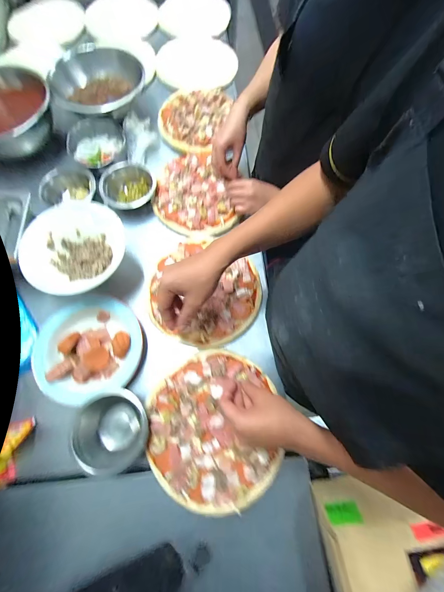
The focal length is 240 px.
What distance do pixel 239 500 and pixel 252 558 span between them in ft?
0.337

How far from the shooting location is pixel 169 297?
0.368 meters

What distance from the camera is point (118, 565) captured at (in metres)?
0.383

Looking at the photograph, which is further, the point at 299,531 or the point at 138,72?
the point at 138,72

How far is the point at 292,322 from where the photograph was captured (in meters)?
0.314

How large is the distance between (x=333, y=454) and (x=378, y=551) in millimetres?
189

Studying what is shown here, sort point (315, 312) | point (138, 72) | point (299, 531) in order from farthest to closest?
point (138, 72) > point (299, 531) > point (315, 312)

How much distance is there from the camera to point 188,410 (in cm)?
43.7

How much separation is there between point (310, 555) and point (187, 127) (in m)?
0.953

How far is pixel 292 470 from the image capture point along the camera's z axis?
1.403ft

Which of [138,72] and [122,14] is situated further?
[122,14]

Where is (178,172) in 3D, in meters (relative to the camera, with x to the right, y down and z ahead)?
(-0.112, -0.313, 0.608)

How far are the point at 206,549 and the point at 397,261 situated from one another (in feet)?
1.618

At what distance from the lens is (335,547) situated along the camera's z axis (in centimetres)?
35.2

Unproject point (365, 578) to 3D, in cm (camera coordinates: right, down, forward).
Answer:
(19.7, 38.9, 32.9)

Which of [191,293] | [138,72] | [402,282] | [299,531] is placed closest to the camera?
[402,282]

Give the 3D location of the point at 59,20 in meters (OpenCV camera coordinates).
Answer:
(-0.557, -0.942, 0.819)

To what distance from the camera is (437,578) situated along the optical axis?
32.7 centimetres

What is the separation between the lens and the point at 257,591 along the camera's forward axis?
37.6 centimetres

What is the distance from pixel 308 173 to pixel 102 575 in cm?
69.5

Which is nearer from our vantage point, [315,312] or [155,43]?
[315,312]

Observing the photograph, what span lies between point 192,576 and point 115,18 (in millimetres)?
1459

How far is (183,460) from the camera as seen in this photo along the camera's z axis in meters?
0.401
